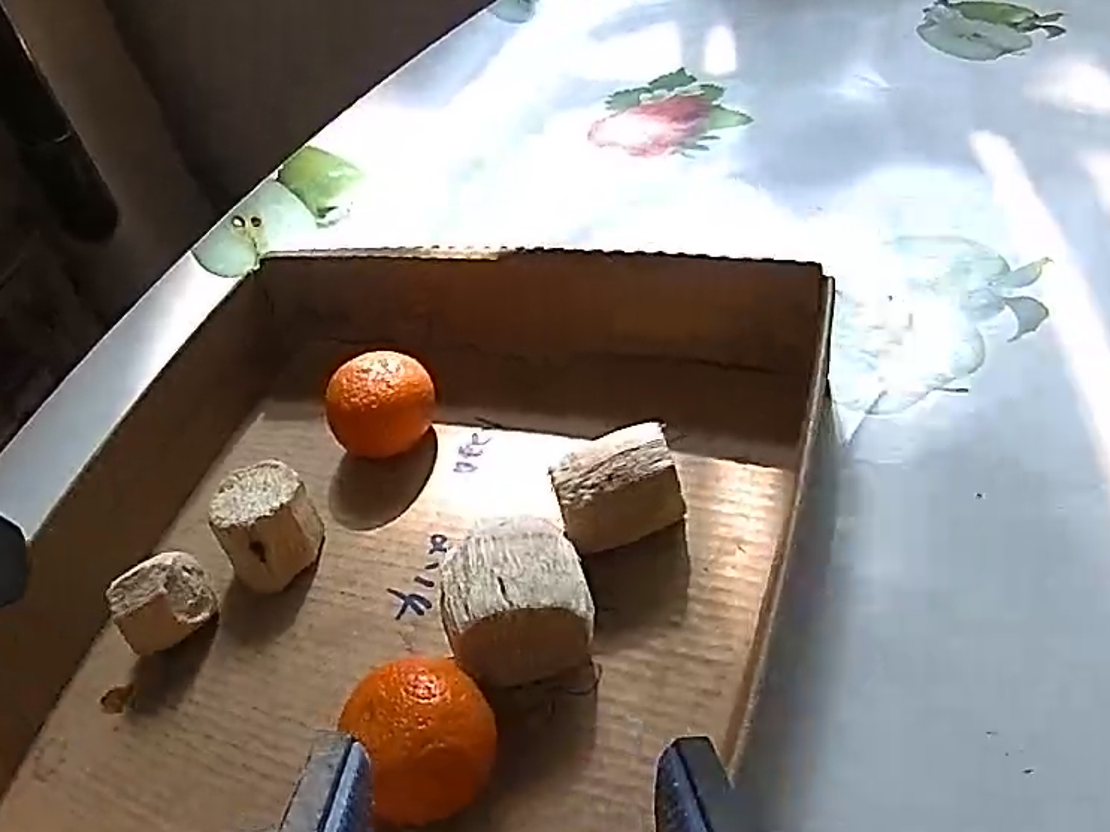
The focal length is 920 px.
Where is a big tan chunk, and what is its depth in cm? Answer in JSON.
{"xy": [520, 598], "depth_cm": 19.5}
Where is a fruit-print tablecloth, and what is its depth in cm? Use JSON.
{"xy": [1046, 414], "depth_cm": 22.4}
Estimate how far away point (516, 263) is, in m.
0.27
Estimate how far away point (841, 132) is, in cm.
33.9
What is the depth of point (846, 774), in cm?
18.2
